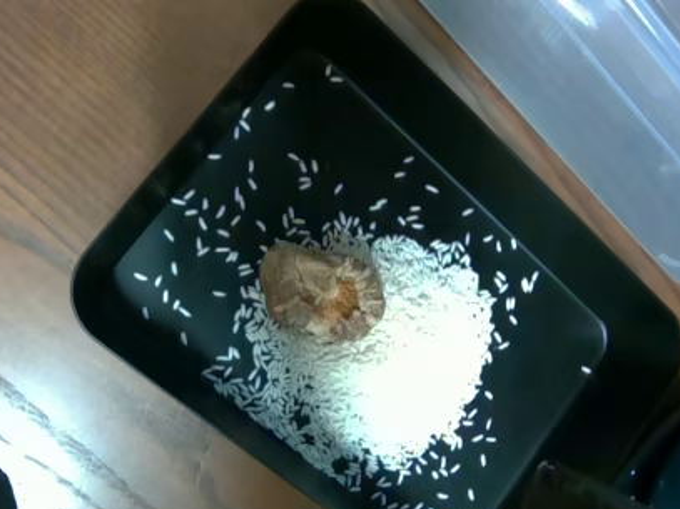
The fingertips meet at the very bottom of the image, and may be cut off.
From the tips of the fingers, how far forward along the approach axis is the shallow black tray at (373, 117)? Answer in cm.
22.3

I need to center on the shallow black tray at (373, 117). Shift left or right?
right

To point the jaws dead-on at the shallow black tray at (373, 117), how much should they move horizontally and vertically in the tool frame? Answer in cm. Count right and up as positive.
5.3, 3.4

